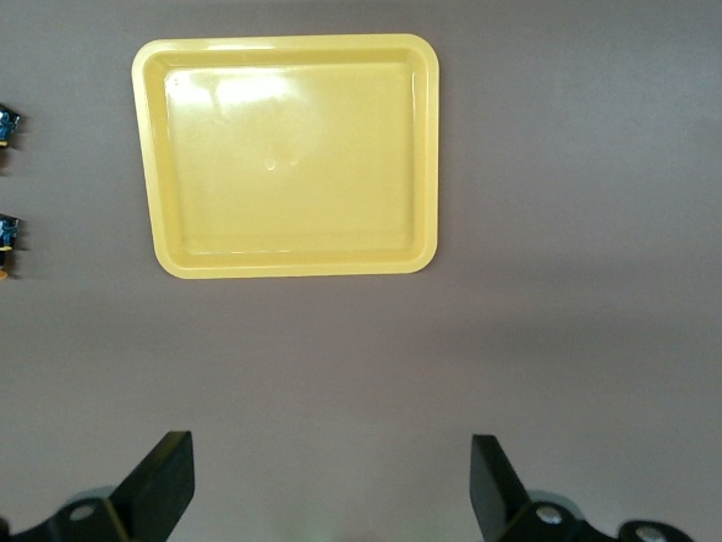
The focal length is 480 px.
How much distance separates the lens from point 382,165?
1.849 ft

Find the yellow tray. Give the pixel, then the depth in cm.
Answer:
(291, 153), 56.0 cm

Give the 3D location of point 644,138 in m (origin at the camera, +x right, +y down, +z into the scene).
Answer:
(0.337, -0.157, 0.554)

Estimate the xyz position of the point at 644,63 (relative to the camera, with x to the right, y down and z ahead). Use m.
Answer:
(0.326, -0.239, 0.534)

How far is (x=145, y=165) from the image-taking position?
540mm

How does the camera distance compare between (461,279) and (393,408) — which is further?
(393,408)

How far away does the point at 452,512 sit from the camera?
676 millimetres

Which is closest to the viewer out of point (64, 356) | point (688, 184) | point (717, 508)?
point (688, 184)

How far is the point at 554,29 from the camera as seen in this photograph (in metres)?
0.527

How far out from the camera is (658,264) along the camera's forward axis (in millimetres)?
590

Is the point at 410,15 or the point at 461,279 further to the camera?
the point at 461,279

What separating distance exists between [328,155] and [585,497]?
0.596 meters

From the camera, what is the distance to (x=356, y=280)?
1.953 ft

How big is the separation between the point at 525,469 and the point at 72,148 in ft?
2.358

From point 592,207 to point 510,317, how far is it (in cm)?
16.9

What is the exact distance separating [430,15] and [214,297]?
0.421 m

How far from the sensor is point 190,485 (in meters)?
0.152

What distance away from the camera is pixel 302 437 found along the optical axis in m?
0.648
